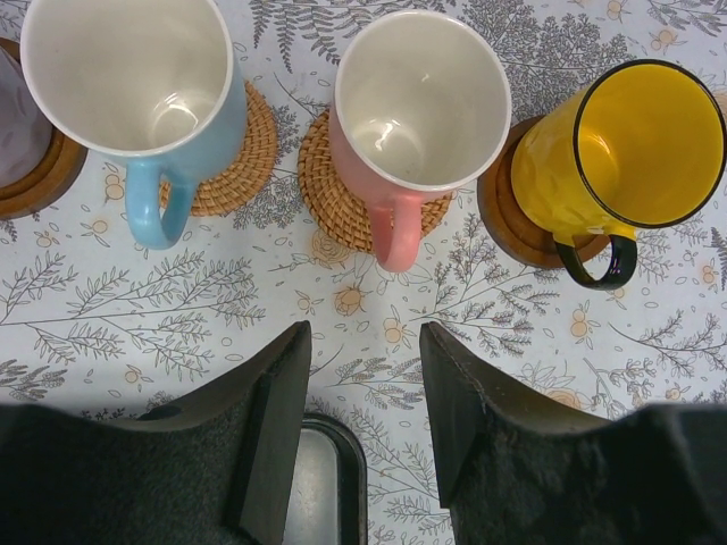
Prompt: Tell me the distance between the camera and the pink cup at pixel (420, 102). Answer in m. Answer in a sentence.
Response: The distance from the camera to the pink cup at pixel (420, 102) comes out to 0.260 meters.

Prompt: Tell me the distance between the camera and the woven coaster at pixel (327, 193). Answer in m. Answer in a sentence.
Response: The distance from the camera to the woven coaster at pixel (327, 193) comes out to 0.293 meters.

Prompt: Tell me the distance between the camera and the smooth brown disc at pixel (502, 221). Answer in m. Answer in a sentence.
Response: The distance from the camera to the smooth brown disc at pixel (502, 221) comes out to 0.305 meters.

